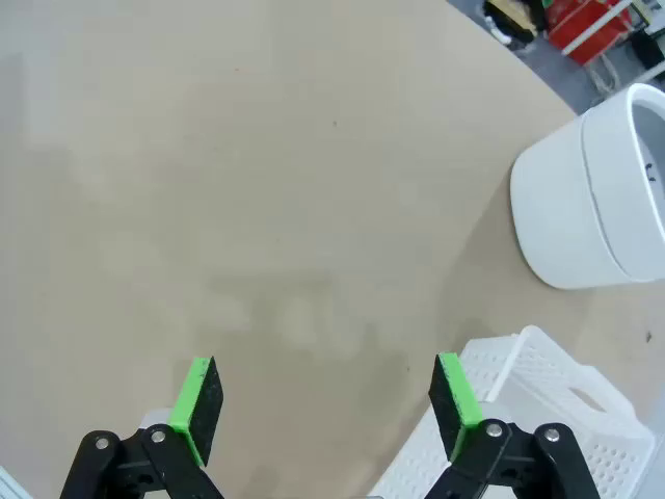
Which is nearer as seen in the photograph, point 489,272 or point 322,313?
point 322,313

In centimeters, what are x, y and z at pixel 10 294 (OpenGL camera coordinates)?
(-24.0, -2.5, -20.7)

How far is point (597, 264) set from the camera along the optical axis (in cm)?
21.6

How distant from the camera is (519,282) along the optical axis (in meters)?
0.28

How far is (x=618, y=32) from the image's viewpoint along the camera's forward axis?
1200 millimetres

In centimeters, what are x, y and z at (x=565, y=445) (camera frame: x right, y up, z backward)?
(6.1, -4.8, -7.7)

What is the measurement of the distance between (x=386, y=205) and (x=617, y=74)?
2414 mm

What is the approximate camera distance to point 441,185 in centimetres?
27.9

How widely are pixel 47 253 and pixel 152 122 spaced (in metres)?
0.12

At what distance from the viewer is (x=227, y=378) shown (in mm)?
233

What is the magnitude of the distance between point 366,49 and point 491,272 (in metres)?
0.21

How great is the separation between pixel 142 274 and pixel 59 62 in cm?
21.1

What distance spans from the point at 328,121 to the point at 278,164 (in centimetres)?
5.1

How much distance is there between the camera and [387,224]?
0.873ft

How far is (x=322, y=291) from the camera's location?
0.826 feet

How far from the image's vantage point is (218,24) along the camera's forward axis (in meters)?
0.26

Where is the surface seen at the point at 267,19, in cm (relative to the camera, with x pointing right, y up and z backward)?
(-5.6, 20.4, -27.1)

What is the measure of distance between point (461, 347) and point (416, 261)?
74 mm

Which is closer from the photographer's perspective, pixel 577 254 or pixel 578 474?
pixel 578 474

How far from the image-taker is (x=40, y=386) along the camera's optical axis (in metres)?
0.20
